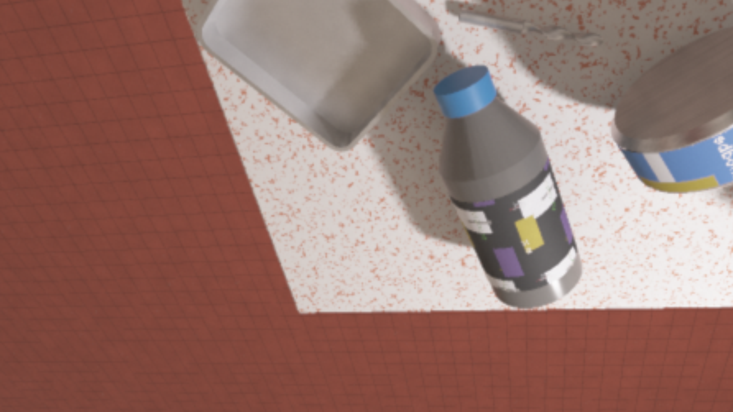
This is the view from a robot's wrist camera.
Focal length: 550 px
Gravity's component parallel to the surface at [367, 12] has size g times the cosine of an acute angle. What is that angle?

90 degrees

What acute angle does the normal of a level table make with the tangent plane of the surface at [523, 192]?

61 degrees

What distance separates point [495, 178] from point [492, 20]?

0.081 metres

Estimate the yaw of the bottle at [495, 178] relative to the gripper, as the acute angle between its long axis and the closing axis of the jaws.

67 degrees

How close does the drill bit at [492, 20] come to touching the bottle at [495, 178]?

0.020 metres

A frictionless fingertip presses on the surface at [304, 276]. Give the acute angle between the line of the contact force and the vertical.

0 degrees

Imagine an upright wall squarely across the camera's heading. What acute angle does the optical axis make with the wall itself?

36 degrees

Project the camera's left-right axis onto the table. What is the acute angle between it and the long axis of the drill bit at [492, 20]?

5 degrees

